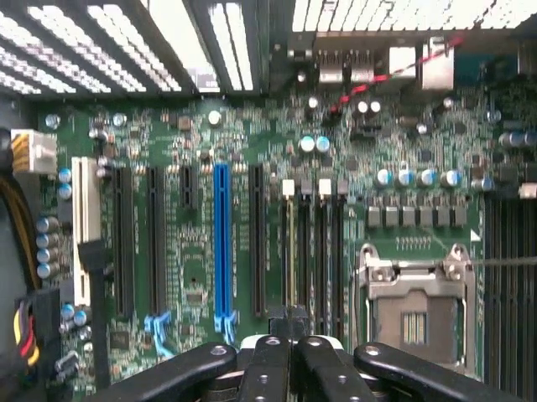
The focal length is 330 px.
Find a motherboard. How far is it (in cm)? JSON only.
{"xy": [233, 209], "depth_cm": 20.3}
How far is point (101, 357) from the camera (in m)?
0.20
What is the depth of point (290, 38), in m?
0.17
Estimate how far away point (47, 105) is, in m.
0.20
